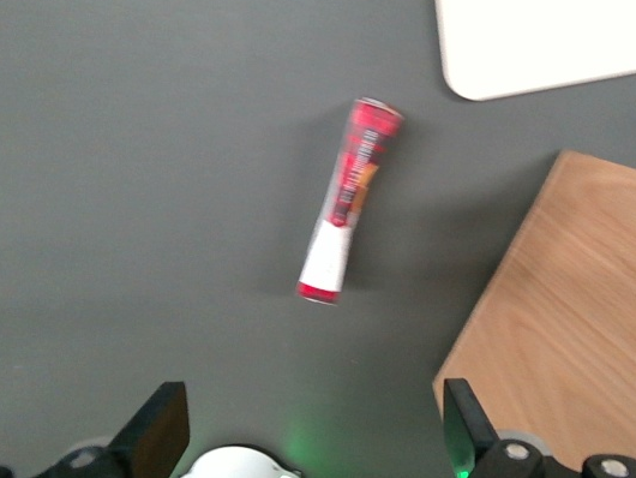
(1) What is the distance between the camera and point (250, 256)? I need it in cm.
Solution: 59.5 centimeters.
(2) From the camera, how far is point (607, 33)? I need it in cm.
Solution: 47.7 centimeters.
(3) What's the distance from my viewpoint to point (424, 273)? I need it in cm.
Solution: 58.6 centimeters.
